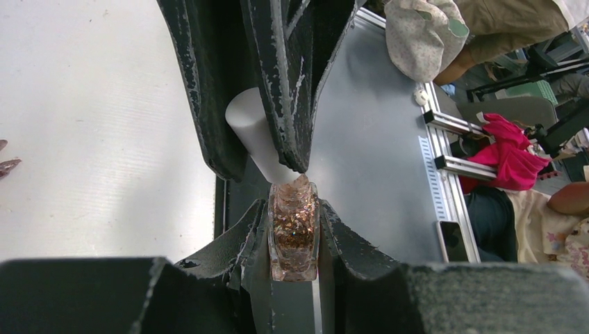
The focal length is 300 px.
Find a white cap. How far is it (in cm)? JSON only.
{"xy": [246, 120], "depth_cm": 8.4}
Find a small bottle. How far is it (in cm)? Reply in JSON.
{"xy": [293, 201], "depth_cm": 11.7}
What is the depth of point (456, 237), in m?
0.650
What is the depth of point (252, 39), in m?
0.074
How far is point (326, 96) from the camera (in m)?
0.606
